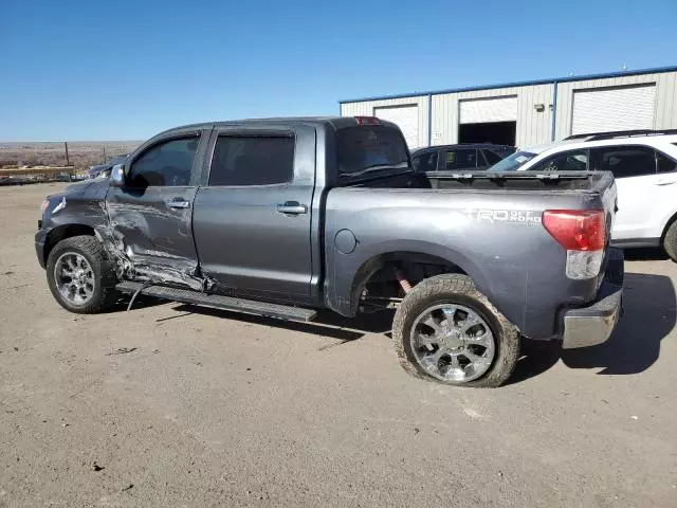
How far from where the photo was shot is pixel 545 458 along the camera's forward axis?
2.99 meters

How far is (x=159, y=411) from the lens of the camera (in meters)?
3.65

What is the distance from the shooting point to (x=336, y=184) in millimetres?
4289

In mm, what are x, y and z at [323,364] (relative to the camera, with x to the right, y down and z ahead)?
(-122, 876, 4344)

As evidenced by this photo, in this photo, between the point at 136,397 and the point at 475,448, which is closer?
the point at 475,448

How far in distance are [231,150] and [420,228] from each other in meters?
1.97

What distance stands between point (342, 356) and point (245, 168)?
1775 millimetres

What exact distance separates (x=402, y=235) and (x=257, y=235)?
4.25 feet

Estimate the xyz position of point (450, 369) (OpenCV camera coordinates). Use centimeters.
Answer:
(79, 82, 388)

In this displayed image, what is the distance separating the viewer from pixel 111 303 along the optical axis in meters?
5.70

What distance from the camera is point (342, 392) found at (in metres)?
3.87

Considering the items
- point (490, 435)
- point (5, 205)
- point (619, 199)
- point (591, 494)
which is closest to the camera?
point (591, 494)

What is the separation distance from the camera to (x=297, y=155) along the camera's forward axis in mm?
4359

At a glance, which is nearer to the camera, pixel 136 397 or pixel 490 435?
pixel 490 435

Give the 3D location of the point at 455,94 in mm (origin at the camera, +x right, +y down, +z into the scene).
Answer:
(5010, -6824, 23500)

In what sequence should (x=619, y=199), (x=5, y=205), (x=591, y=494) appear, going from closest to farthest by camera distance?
(x=591, y=494)
(x=619, y=199)
(x=5, y=205)

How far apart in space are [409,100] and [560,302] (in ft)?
74.1

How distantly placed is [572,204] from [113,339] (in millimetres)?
4031

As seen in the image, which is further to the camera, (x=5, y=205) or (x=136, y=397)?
(x=5, y=205)

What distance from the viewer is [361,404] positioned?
367 cm

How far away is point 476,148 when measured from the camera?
12297 mm

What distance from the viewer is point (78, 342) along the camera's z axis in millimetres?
4973

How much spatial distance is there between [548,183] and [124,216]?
397 cm
